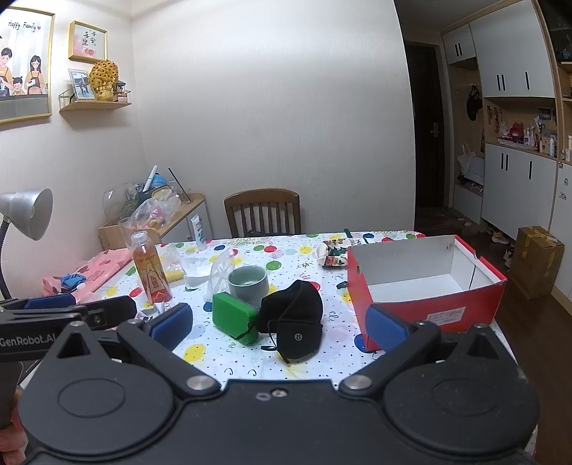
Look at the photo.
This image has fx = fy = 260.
Q1. From the black fabric pouch at pixel (295, 315), how far is the spot at (478, 220)? I need it in millimeters. A rough figure will do.
A1. 2824 mm

Q2. From the spot at (508, 255), how far is the green rectangular case at pixel (232, 317)? I need it in millimeters. A rough figure will do.
A2. 2399 mm

Q3. From the open red cardboard box at pixel (425, 286), how far is the spot at (349, 26)? I need it in millimeters. A rough figure will do.
A3. 1429 mm

Q4. From the spot at (319, 52), how far is the spot at (150, 314)? I need it in millimeters. A rough figure will do.
A4. 1463 mm

Q5. From the spot at (77, 372), how far is the spot at (256, 214)? I need it in millimeters. A rough figure will do.
A5. 1549 mm

